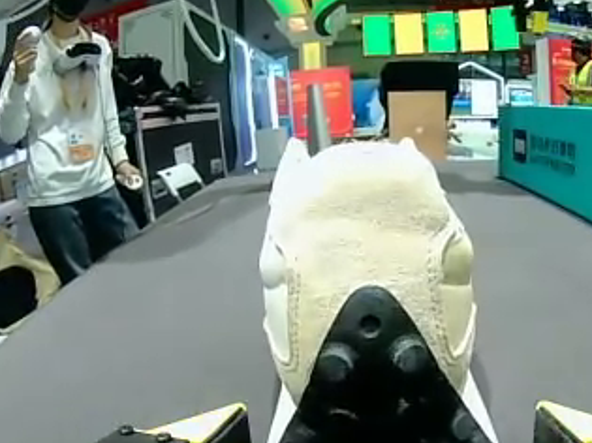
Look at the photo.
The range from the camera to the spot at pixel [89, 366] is 24.1 cm.
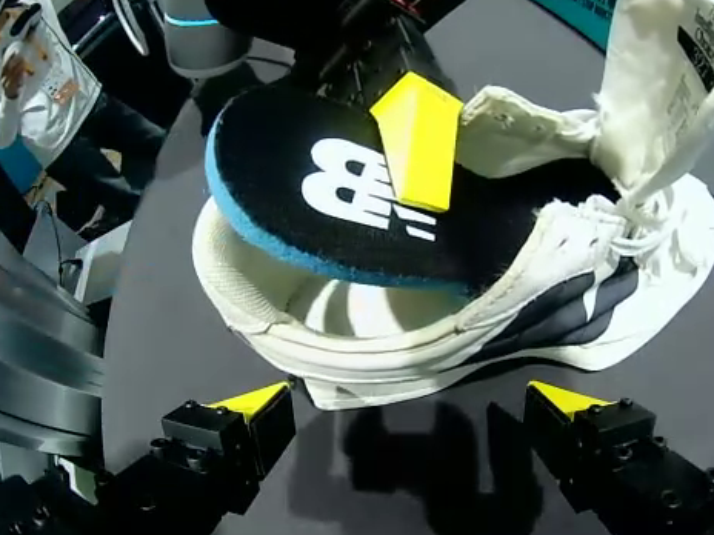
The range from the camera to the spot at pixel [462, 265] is 8.9 cm.
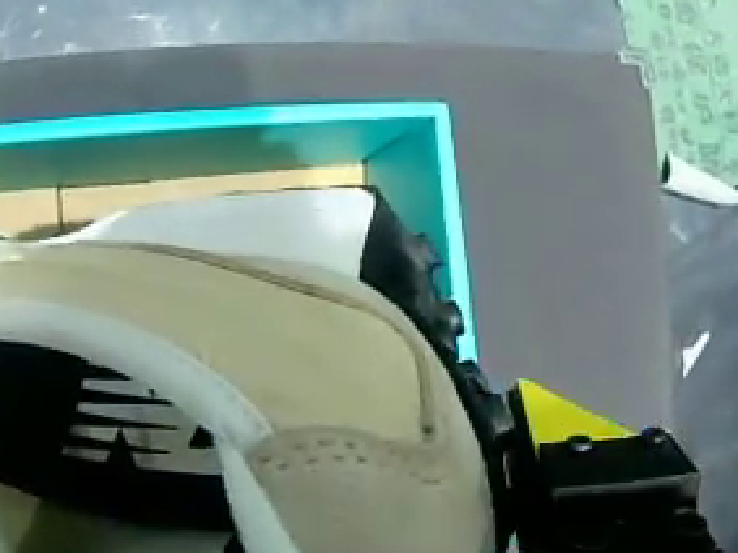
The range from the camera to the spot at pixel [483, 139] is 40.7 cm.
